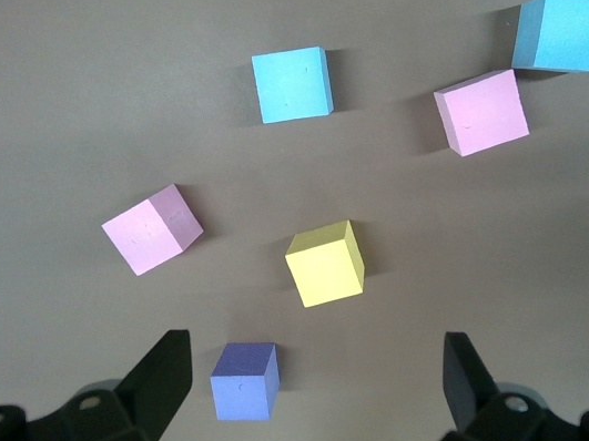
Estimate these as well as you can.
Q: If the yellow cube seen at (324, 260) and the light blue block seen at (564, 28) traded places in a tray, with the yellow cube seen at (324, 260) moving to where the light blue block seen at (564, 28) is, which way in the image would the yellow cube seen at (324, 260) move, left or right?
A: right
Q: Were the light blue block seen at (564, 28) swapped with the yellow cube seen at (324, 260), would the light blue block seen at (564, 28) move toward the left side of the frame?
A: yes
